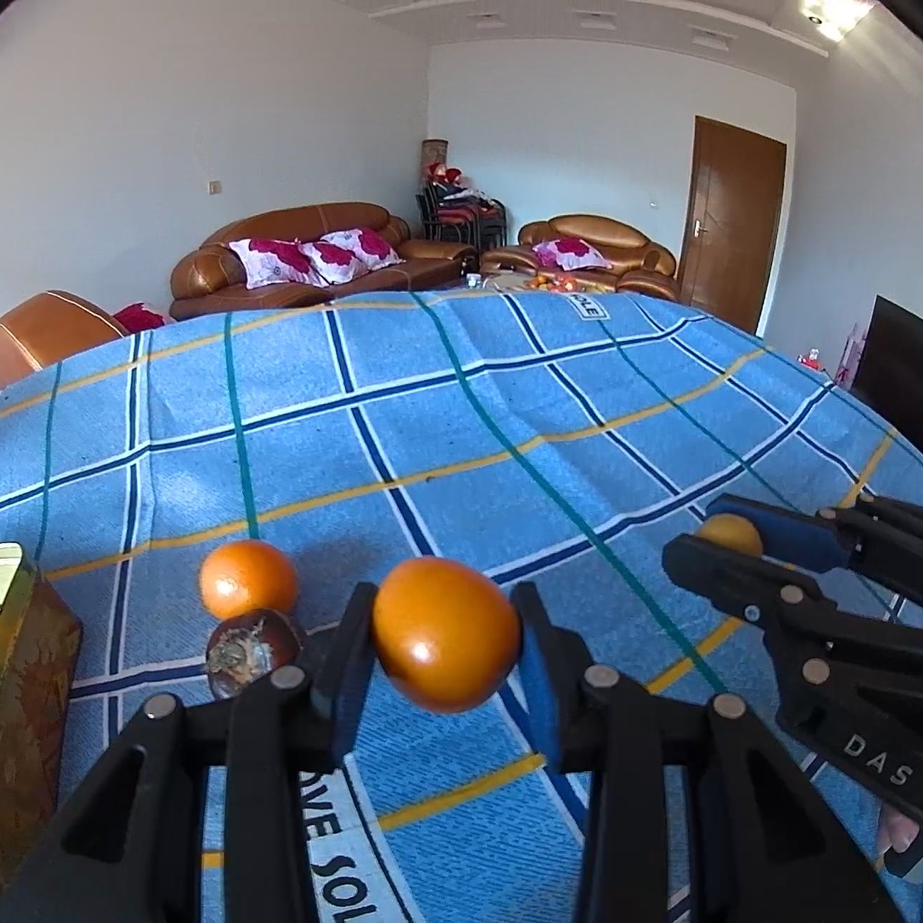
| the smooth orange fruit at pixel (447,629) grip opening | 36 millimetres |
